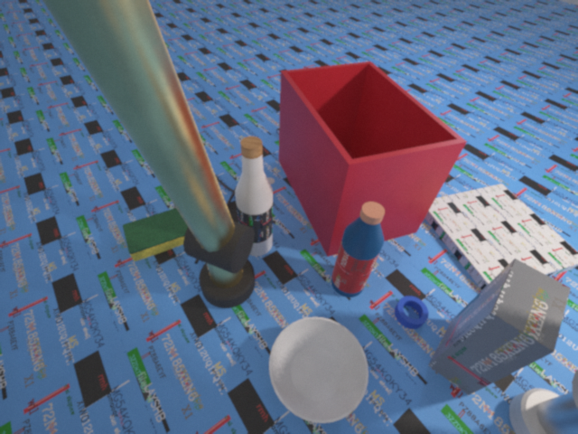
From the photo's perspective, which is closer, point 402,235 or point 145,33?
point 145,33

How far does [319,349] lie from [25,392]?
0.41 metres

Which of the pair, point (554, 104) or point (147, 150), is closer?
point (147, 150)

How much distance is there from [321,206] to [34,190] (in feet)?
2.02

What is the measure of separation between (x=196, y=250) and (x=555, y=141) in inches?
40.59

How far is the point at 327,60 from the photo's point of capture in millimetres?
1196

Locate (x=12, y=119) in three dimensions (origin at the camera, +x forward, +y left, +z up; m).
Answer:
(0.843, 0.745, 0.261)

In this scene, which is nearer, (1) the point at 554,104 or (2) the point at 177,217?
(2) the point at 177,217

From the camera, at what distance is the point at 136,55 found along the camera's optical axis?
189mm

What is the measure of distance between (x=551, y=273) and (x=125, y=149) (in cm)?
94.9

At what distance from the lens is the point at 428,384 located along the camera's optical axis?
1.477 ft

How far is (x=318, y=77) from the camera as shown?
0.64m

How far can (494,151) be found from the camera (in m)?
0.84

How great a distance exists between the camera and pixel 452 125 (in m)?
0.92

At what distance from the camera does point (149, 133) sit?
0.770 feet

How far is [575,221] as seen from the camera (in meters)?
0.68

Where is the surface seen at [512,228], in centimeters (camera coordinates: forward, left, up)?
(62.9, -44.9, -2.3)
